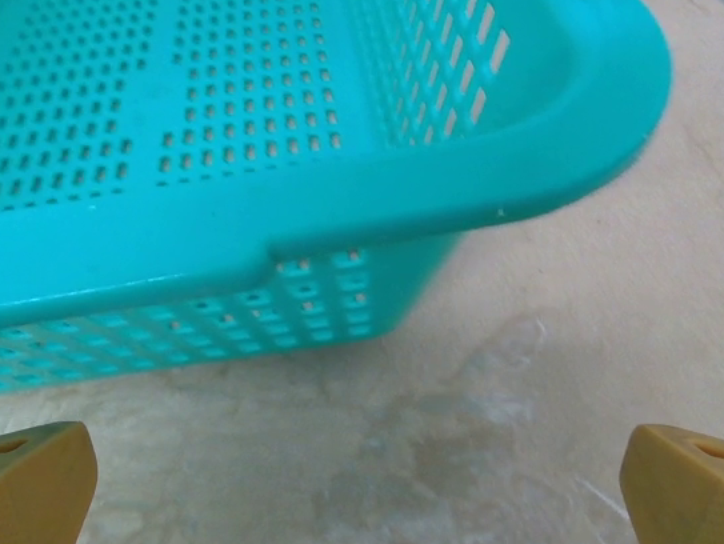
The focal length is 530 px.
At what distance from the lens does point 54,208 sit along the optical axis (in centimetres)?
6.5

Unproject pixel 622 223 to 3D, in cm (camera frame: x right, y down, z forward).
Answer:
(9.4, -1.8, 19.1)

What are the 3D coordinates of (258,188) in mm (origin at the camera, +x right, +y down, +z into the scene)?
(-13, -10, 66)

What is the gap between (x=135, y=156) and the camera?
0.22 metres

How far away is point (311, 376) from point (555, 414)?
73mm

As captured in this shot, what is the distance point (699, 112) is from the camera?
8.67 inches

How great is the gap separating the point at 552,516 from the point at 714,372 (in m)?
0.07

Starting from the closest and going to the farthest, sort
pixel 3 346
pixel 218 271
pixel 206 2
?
pixel 218 271 < pixel 3 346 < pixel 206 2

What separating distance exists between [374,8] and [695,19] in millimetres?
162

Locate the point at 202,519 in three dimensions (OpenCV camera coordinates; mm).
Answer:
(-44, 68, 143)

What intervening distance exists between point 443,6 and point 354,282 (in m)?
0.08

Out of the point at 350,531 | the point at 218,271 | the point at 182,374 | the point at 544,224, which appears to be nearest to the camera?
the point at 218,271

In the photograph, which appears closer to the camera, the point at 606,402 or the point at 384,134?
the point at 606,402

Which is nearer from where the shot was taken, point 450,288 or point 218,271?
point 218,271

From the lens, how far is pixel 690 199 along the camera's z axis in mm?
195

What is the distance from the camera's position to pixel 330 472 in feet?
0.49

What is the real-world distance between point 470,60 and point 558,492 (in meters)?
0.11

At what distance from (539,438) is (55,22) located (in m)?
0.32

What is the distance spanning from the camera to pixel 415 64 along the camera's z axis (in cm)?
16.7

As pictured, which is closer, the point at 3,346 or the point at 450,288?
the point at 3,346

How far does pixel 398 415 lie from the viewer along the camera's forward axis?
156mm

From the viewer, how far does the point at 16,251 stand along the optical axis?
6.4 cm

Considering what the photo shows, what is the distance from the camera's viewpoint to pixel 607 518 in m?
0.14
